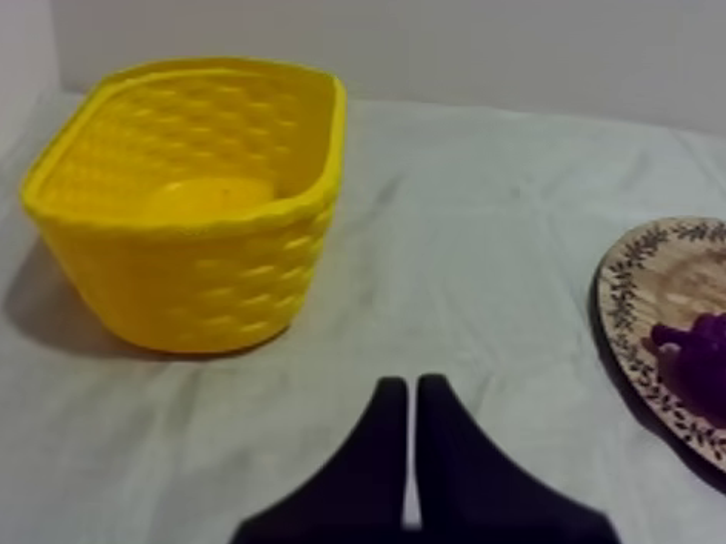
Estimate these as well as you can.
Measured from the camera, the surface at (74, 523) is 26.9 cm away.
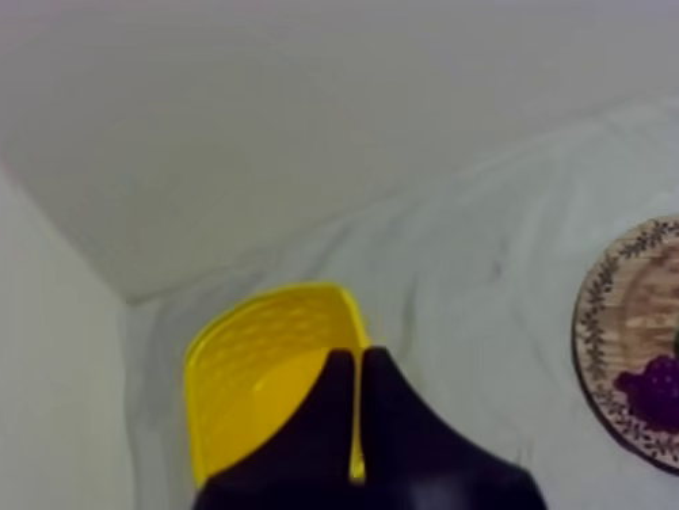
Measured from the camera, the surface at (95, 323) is 68.0 cm away.
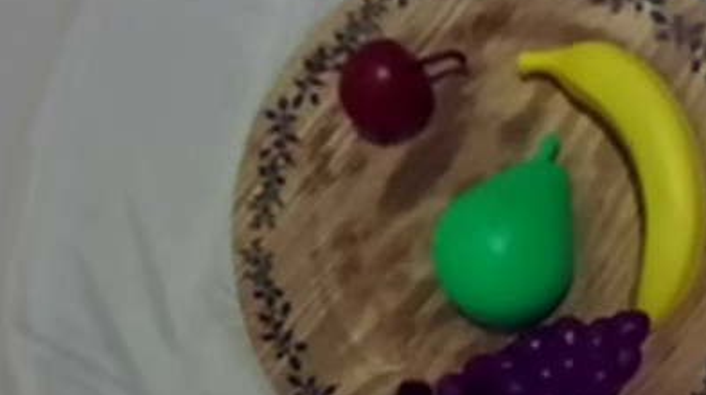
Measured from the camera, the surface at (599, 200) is 35.1 cm away.
